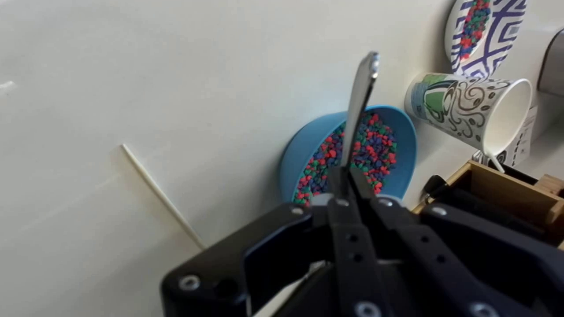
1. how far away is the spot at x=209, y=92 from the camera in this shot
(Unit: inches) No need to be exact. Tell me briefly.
Looks like 11 in.
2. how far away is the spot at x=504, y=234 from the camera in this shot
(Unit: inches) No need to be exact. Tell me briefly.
Looks like 4 in.
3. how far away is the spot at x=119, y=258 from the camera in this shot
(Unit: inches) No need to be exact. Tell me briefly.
Looks like 11 in.
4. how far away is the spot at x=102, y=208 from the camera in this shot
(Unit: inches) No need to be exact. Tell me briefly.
Looks like 10 in.
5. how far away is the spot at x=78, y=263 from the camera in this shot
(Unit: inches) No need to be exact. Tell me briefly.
Looks like 10 in.
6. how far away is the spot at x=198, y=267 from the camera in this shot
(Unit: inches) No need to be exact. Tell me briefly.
Looks like 4 in.
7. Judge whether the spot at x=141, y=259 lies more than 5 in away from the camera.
Yes.
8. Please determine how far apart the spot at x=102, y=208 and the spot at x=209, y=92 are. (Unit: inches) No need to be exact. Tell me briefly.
That's roughly 5 in.
